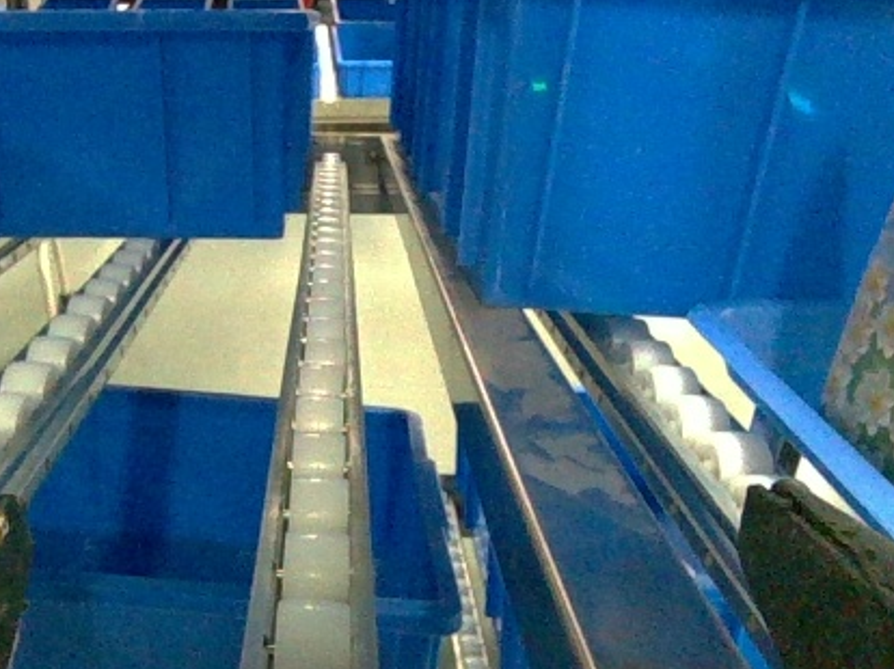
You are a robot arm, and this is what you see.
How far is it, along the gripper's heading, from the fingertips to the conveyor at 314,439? Something like 222 mm.
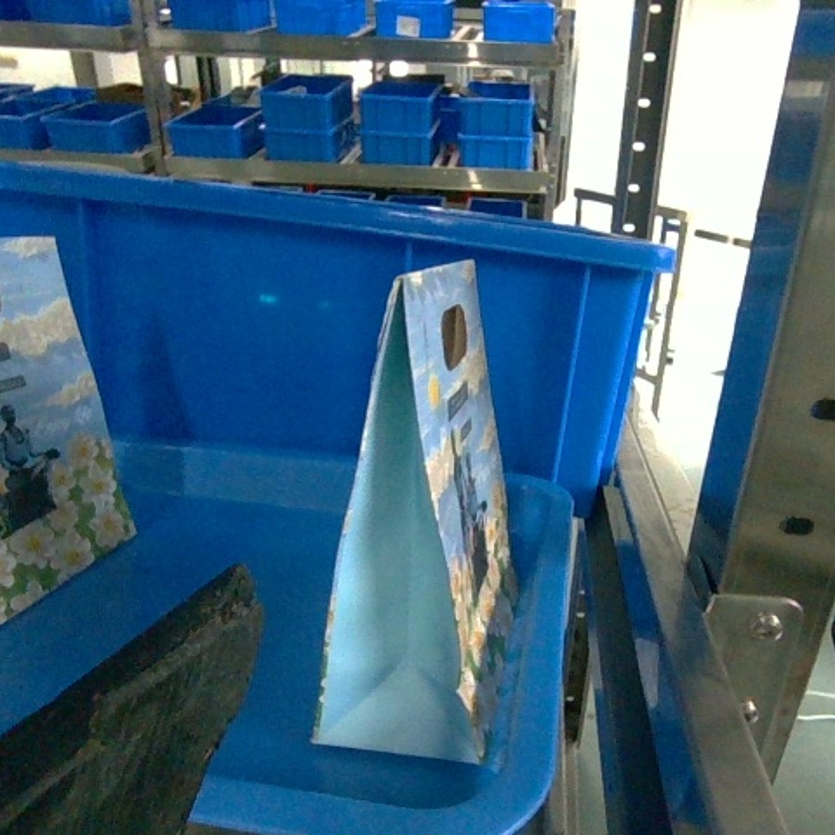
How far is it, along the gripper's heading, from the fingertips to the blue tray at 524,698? Something like 70 mm.
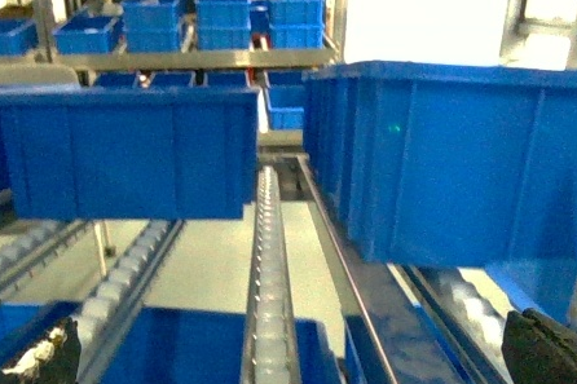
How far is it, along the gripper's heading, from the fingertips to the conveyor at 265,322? Something like 237 mm.
